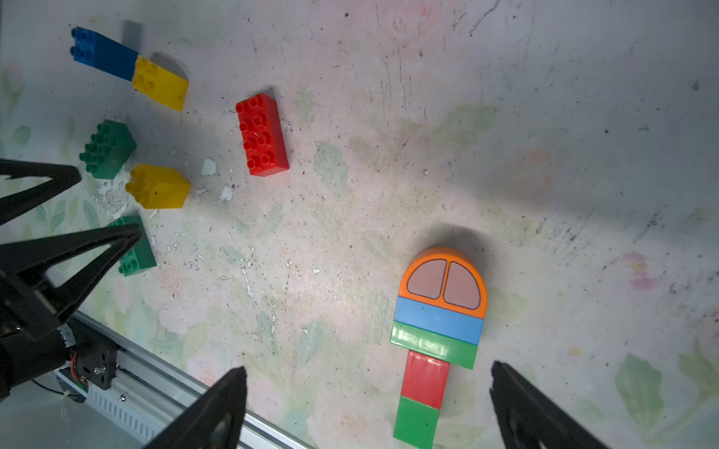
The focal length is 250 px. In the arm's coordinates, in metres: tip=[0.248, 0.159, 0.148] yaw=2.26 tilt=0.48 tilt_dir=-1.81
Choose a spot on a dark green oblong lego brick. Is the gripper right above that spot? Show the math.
Dark green oblong lego brick: at (415, 424)
Spot straight below the gripper: (405, 290)
Offset right in the picture ≈ 0.010 m
Offset up in the picture ≈ -0.104 m
Picture right, in the arm's axes = (cos(yaw), sin(yaw)) = (cos(2.26), sin(2.26)) = (-0.636, 0.772)
Picture up, in the arm's axes = (-sin(yaw), cos(yaw)) = (-0.772, -0.636)
Move = offset right × picture right + offset up × picture up = 0.010 × (-0.636, 0.772) + (-0.104) × (-0.772, -0.636) = (0.074, 0.074) m
Goal = tip + move = (0.248, 0.159) + (0.074, 0.074) = (0.322, 0.233) m
Length of the move = √(0.074² + 0.074²) = 0.105 m
Lined up (within 0.02 m)? 0.105 ≥ 0.02, so no
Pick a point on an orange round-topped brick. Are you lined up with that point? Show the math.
Orange round-topped brick: at (443, 281)
Spot straight below the gripper: (405, 290)
Offset right in the picture ≈ 0.028 m
Offset up in the picture ≈ 0.008 m
Picture right, in the arm's axes = (cos(yaw), sin(yaw)) = (cos(2.26), sin(2.26)) = (-0.636, 0.772)
Picture up, in the arm's axes = (-sin(yaw), cos(yaw)) = (-0.772, -0.636)
Move = offset right × picture right + offset up × picture up = 0.028 × (-0.636, 0.772) + 0.008 × (-0.772, -0.636) = (-0.024, 0.017) m
Goal = tip + move = (0.248, 0.159) + (-0.024, 0.017) = (0.224, 0.176) m
Length of the move = √((-0.024)² + 0.017²) = 0.029 m
Lined up (within 0.02 m)? 0.029 ≥ 0.02, so no
